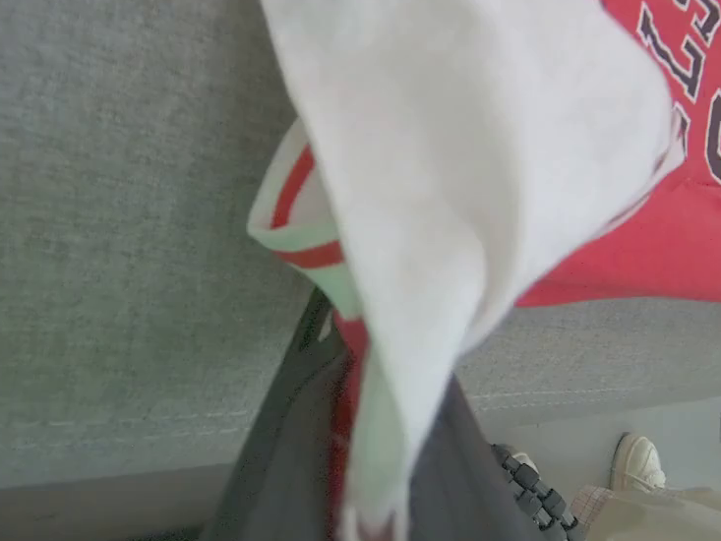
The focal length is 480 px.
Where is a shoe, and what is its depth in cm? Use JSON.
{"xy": [638, 475], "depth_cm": 79.4}
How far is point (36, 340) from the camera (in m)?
0.093
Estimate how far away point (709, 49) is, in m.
0.210
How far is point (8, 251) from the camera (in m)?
0.088
